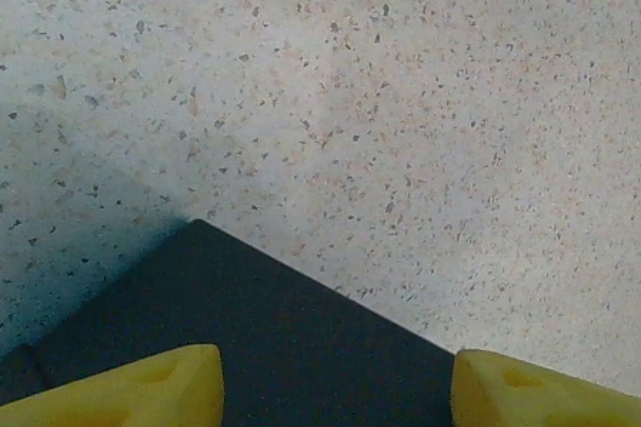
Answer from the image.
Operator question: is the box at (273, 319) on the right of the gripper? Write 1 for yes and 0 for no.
0
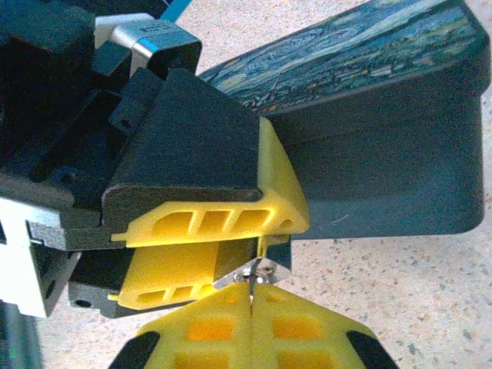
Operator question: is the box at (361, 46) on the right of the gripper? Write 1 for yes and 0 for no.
1
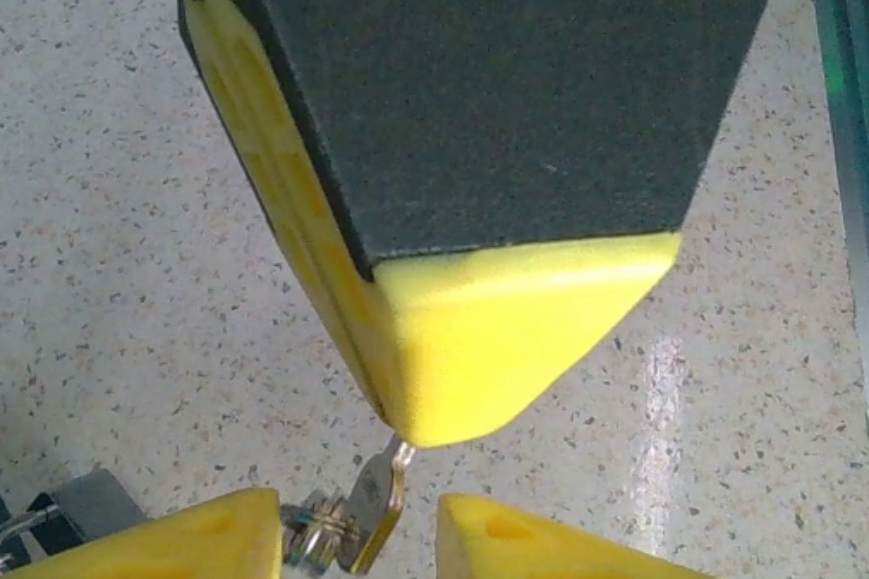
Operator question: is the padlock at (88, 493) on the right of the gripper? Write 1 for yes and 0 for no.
0
